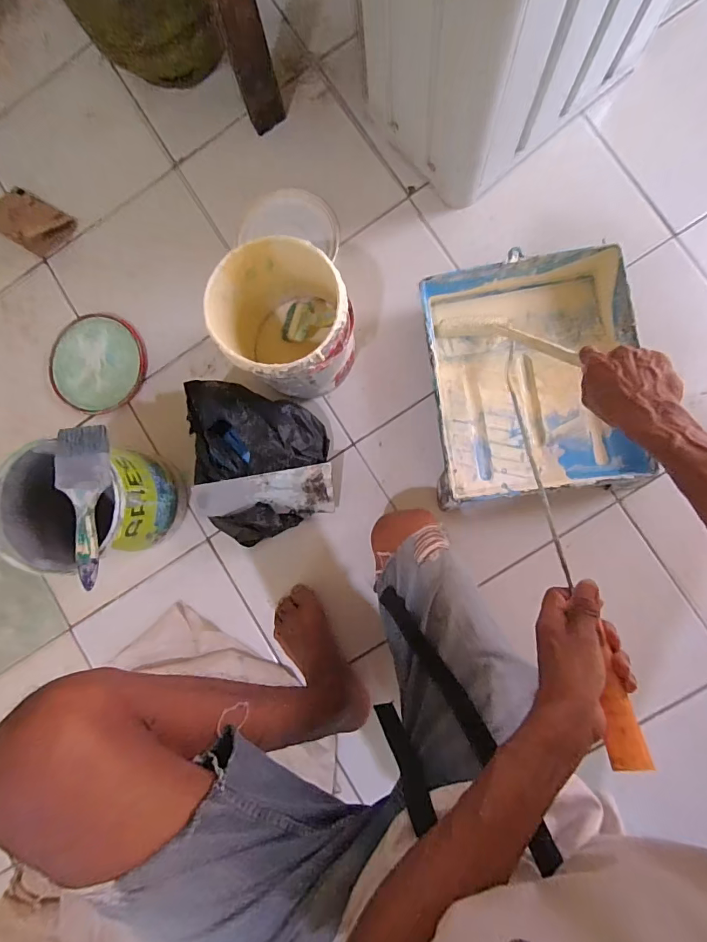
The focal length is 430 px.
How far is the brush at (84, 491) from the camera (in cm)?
55.4
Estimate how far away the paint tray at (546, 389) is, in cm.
65.7
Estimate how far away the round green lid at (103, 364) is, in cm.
75.5
